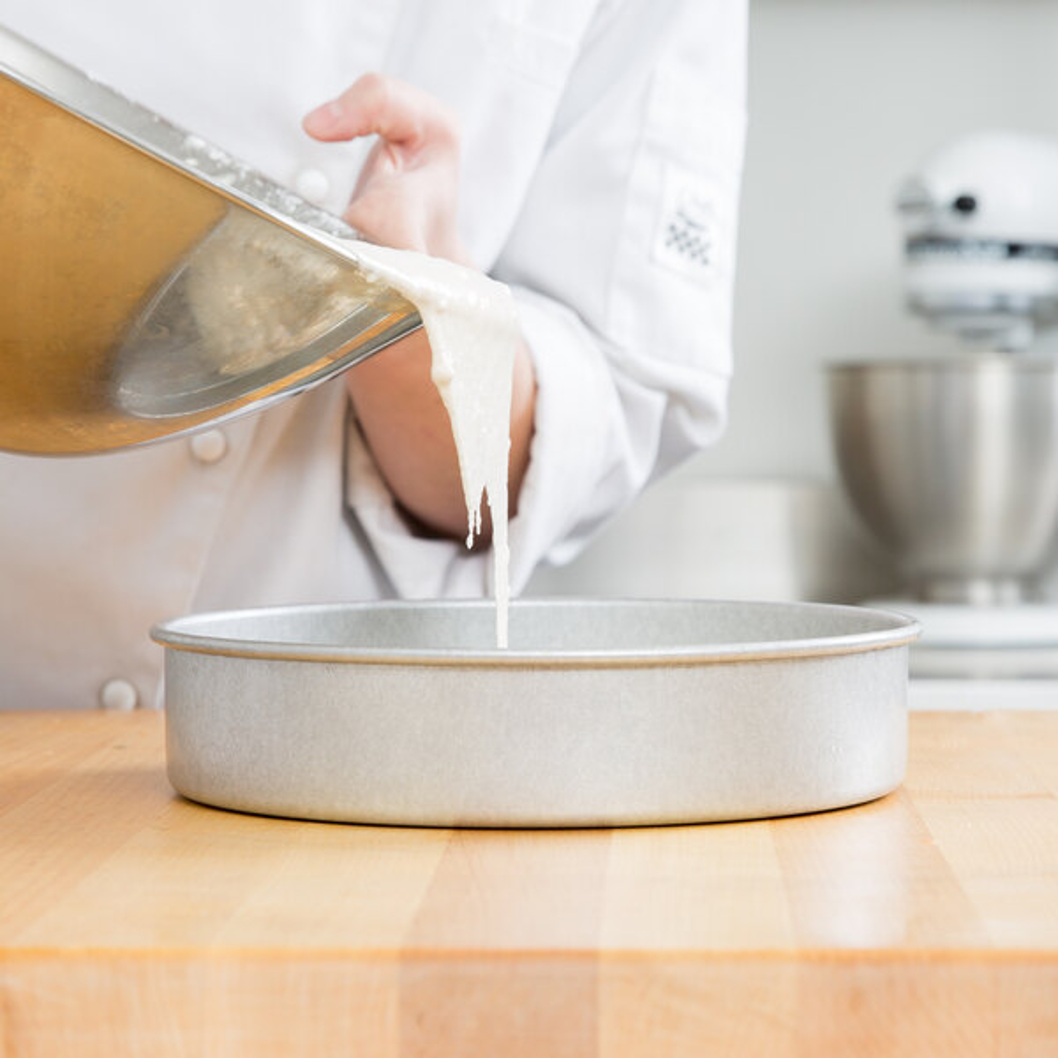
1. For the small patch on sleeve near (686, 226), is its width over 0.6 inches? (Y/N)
Y
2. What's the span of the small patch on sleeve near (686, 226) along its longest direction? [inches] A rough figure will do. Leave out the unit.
2
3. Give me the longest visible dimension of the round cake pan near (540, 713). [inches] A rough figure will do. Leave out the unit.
9
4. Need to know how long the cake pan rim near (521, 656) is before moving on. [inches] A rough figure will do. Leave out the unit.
9
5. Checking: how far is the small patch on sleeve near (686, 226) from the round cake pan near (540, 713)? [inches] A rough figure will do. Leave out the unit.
18
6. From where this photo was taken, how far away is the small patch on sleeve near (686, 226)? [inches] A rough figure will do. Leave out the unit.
47
